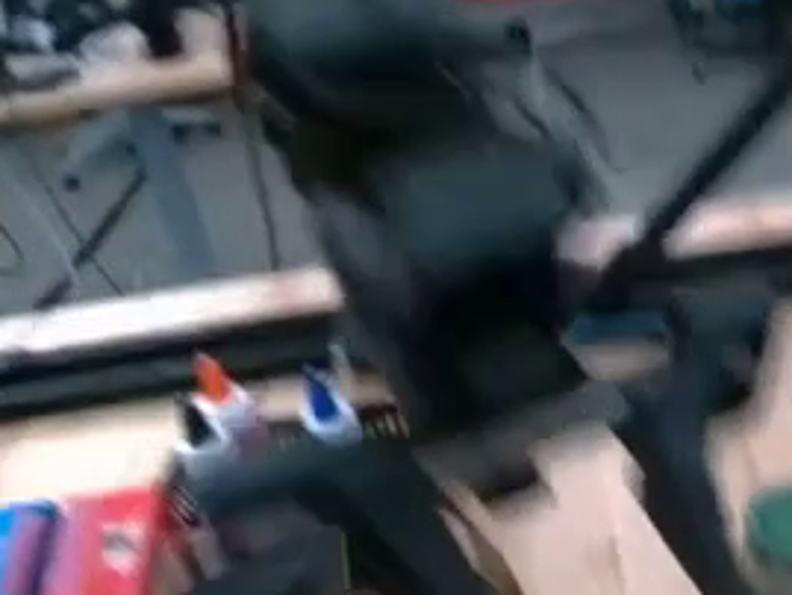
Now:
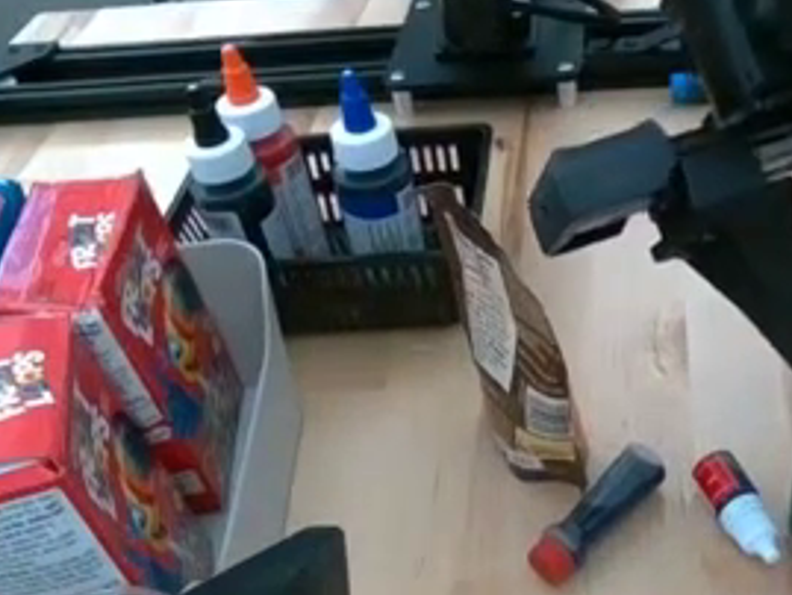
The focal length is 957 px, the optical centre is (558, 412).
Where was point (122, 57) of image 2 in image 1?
[86, 356]
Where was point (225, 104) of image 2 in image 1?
[203, 403]
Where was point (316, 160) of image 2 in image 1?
[286, 443]
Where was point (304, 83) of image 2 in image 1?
[255, 365]
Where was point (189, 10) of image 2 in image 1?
[140, 302]
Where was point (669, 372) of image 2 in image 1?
[608, 587]
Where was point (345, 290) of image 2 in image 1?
hidden
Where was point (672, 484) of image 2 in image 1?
out of view
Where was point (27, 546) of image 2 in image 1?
out of view
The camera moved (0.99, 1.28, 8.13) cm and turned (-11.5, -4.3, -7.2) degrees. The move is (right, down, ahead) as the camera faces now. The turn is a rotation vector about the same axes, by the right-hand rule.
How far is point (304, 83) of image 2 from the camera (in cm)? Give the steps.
Same point in image 1: (255, 365)
Lens distortion: small
Corrected for the turn = (255, 365) rotated by (11.5, 4.3, 7.2) degrees = (344, 137)
Parallax in y = 137 - 83 = 54 px
Pixels from centre = 137 - 412 = -275 px
Depth = (focal length * move down - pixels from centre * move ahead) / parallax = (957 * 1.28 - (-275) * 8.13) / 54 = (1224.96 - (-2235.75)) / 54 = 3460.71 / 54 = 64.1 cm
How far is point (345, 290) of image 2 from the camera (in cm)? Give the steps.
Same point in image 1: hidden, so can't triangulate
Estimated depth ≈ 44.6 cm
